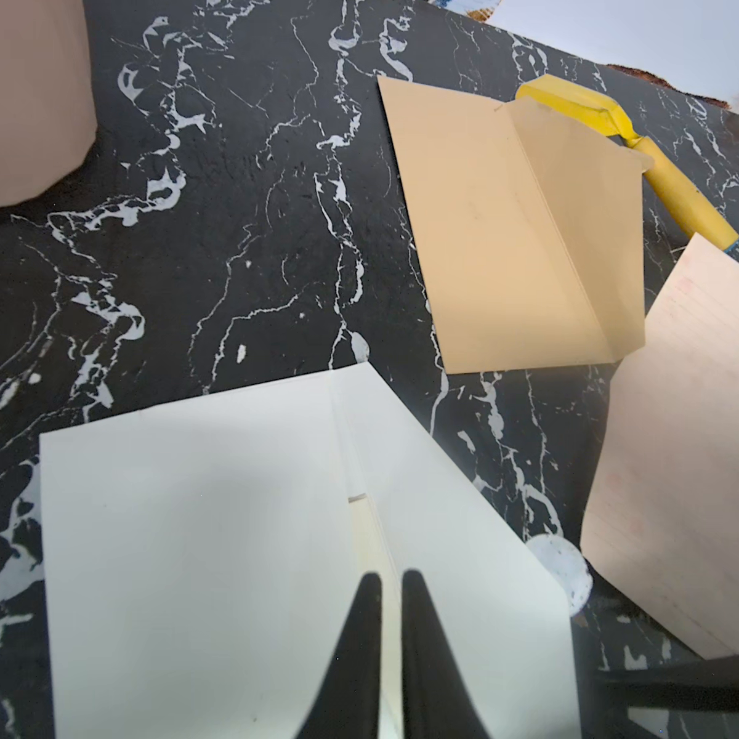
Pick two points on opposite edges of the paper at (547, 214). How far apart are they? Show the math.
Actual size ≈ 14.1 cm
Opposite edges: (412, 225), (640, 208)
Size in pixels = √((640 - 412)² + (225 - 208)²) = 229 px
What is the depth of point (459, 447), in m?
0.194
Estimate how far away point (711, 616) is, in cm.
19.4
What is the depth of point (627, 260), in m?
0.247
